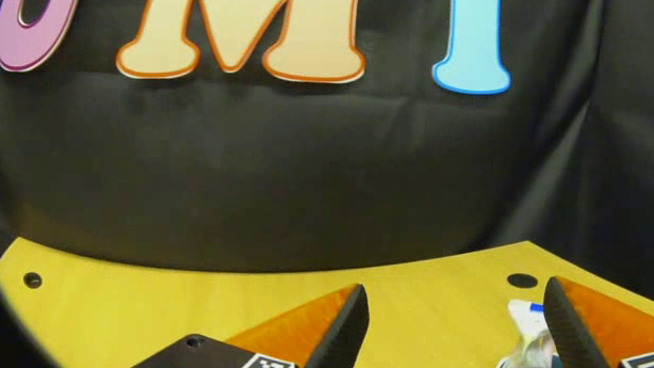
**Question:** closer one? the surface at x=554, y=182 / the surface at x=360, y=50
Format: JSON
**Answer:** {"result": "surface at x=360, y=50"}

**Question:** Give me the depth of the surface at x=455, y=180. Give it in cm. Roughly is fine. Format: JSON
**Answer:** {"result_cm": 57}

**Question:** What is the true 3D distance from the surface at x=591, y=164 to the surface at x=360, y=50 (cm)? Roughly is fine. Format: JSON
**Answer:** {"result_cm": 60}

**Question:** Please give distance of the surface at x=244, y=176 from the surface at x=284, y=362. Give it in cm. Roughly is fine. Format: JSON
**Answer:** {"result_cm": 41}

